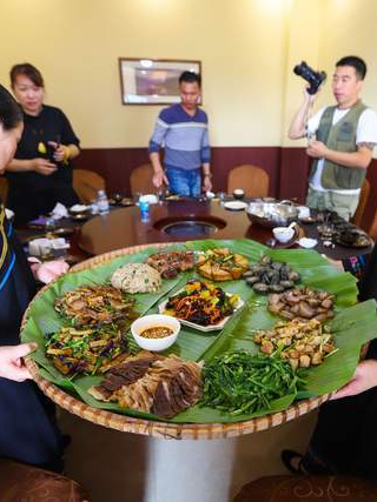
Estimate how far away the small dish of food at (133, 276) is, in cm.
197.1
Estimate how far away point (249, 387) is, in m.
1.247
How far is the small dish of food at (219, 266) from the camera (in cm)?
218.0
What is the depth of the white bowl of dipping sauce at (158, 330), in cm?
156.0
